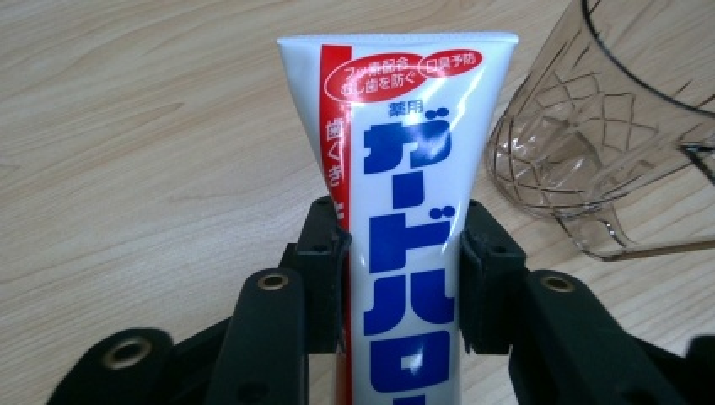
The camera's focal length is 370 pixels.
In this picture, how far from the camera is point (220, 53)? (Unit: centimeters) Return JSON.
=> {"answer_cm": 23.2}
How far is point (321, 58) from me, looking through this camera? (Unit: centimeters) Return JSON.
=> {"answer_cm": 7.8}
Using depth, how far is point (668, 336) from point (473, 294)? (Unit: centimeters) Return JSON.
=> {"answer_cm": 16.8}
